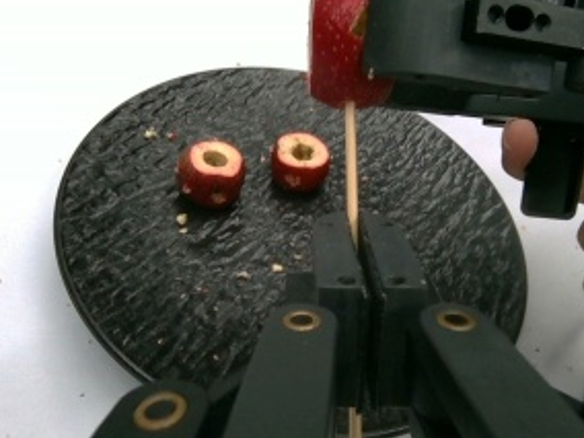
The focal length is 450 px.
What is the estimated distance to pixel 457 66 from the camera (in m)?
0.089

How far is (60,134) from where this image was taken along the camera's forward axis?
0.759 feet

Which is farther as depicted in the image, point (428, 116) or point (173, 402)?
point (428, 116)

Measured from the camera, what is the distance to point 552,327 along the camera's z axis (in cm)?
20.9

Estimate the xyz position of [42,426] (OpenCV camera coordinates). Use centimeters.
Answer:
(-8.1, 6.7, 14.5)

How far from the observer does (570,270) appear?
9.34 inches

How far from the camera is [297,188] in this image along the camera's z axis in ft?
0.716

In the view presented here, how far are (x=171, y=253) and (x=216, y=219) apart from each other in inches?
1.11

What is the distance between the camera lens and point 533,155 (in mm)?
147

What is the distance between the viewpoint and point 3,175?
0.683 feet

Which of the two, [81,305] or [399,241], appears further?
[81,305]

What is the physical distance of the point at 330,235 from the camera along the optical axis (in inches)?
3.83

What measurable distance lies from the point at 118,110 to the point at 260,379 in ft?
0.628

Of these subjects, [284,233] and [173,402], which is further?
[284,233]

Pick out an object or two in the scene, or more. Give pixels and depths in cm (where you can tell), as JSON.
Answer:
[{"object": "thin wooden skewer", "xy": [348, 163]}, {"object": "round black plate", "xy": [128, 256], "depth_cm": 17.3}]

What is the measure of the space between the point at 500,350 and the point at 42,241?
0.185 m

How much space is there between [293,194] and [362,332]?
0.146 m

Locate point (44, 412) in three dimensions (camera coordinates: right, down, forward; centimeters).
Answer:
(-8.2, 6.4, 14.8)
